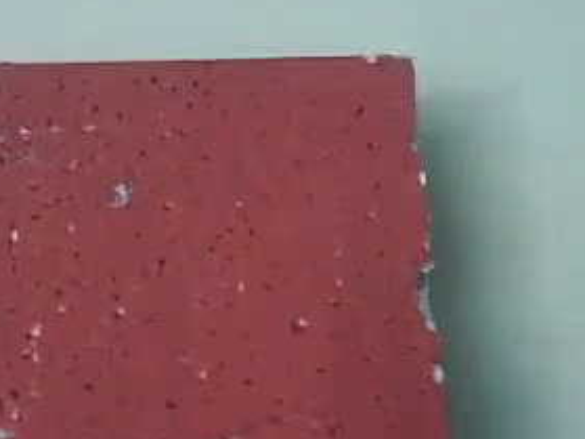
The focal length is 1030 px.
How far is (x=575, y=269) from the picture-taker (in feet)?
1.024

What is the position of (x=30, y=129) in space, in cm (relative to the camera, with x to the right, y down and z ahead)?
(-6.6, -2.3, 25.7)

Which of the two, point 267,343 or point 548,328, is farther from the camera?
point 548,328

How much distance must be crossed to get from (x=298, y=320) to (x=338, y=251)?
0.066ft

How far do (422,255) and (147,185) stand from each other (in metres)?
0.069

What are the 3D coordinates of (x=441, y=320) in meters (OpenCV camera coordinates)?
(0.042, 0.029, 0.303)

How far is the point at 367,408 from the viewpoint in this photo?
9.43 inches

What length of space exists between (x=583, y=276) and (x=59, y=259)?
0.155 metres

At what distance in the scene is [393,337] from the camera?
9.68 inches

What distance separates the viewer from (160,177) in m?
0.255

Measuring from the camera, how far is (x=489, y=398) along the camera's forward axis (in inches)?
11.66

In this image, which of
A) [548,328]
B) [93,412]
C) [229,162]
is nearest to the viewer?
[93,412]

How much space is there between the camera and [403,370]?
243 millimetres

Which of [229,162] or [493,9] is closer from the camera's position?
[229,162]

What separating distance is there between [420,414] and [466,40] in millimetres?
142

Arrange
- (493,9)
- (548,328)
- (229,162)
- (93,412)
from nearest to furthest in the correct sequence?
(93,412)
(229,162)
(548,328)
(493,9)

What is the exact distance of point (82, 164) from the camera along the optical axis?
0.254 m

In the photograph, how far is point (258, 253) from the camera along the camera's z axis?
25.0cm

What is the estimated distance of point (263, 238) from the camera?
25.2 centimetres

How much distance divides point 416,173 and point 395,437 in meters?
0.066

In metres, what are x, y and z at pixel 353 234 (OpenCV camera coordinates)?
(0.015, 0.004, 0.254)

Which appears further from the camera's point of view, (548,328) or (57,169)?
(548,328)

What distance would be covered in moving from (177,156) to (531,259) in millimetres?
115
